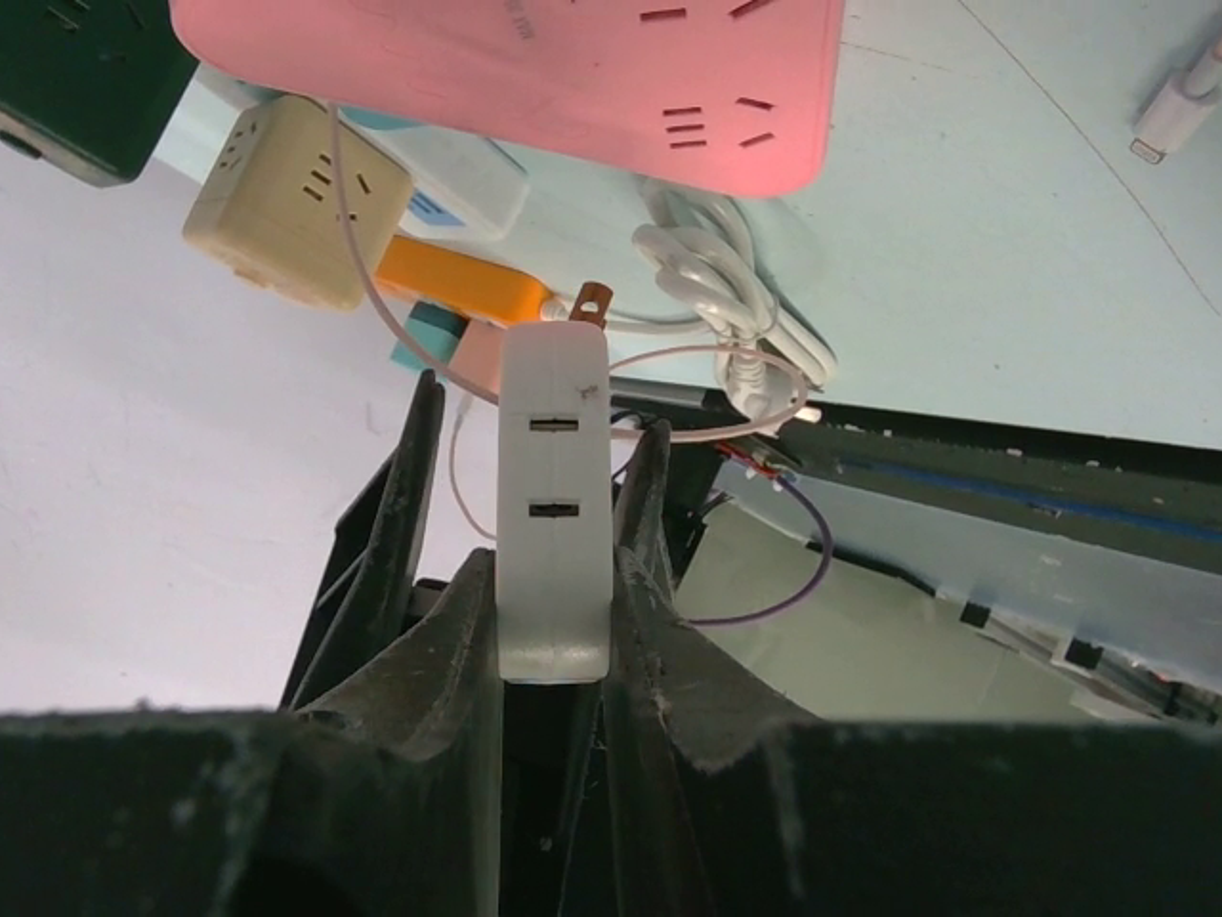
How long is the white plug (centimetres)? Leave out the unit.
5.4
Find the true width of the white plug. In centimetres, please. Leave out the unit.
1.7
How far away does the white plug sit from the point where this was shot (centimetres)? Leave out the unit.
12.3
